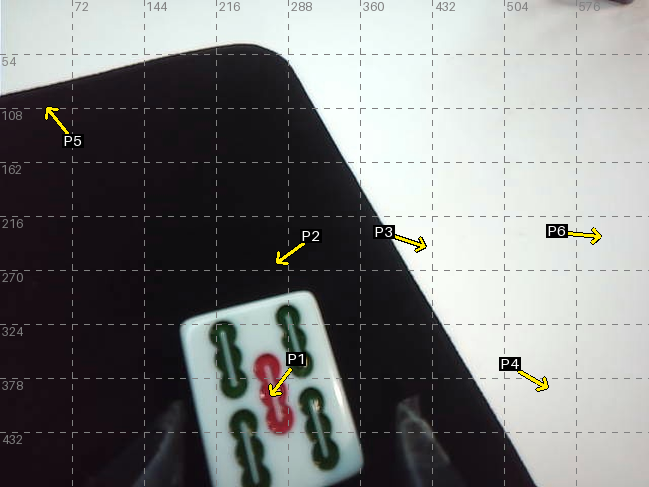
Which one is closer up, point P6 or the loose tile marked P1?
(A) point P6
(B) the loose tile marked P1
(B)
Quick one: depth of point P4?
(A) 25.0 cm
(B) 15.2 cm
(B)
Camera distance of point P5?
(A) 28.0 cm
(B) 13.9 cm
(B)
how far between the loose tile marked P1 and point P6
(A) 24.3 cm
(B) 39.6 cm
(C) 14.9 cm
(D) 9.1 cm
(C)
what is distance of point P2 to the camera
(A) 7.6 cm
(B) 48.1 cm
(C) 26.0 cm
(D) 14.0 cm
(D)
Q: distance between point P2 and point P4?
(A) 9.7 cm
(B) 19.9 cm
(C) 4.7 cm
(A)
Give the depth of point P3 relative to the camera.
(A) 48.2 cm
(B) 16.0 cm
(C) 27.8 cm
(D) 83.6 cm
(B)
